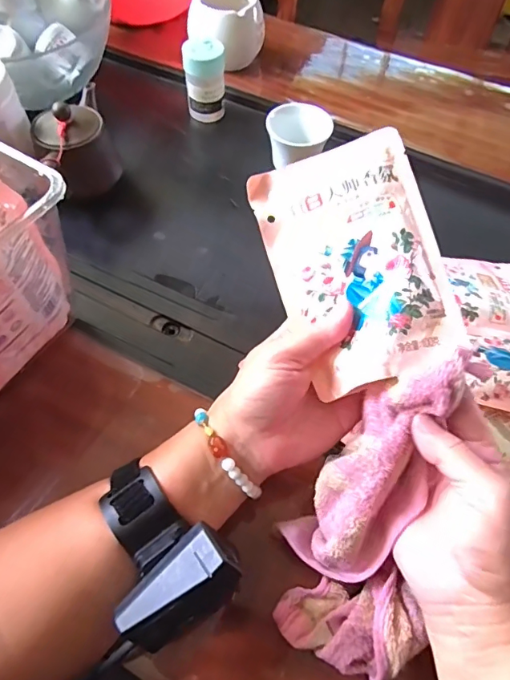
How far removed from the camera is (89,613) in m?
0.263

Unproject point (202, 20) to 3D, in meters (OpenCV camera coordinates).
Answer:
(-0.067, -0.409, 0.596)

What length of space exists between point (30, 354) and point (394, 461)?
29.8cm

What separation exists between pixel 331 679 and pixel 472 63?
4.854 ft

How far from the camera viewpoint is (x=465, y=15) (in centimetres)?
122.4

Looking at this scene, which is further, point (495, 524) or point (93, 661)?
point (93, 661)

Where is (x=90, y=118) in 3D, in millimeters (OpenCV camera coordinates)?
(-170, -228, 479)

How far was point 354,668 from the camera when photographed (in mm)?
284

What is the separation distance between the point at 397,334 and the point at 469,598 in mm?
145

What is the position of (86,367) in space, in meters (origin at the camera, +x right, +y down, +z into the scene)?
(-0.171, 0.028, 0.470)

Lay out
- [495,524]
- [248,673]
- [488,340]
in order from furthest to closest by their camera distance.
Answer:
[488,340], [248,673], [495,524]

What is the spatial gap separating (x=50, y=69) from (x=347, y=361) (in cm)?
48.2

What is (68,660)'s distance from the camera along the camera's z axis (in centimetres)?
26.5

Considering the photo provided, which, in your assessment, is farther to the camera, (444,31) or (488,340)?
(444,31)

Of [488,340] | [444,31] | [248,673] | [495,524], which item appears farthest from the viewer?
[444,31]

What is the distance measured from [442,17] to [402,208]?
1.279 meters

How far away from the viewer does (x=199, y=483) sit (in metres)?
0.286

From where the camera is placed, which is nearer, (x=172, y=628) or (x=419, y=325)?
(x=172, y=628)

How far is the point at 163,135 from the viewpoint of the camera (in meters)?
0.582

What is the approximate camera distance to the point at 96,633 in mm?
270

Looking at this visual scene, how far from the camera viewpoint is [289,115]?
51.6cm

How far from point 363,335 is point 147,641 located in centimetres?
21.1

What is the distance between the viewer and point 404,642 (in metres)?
0.273
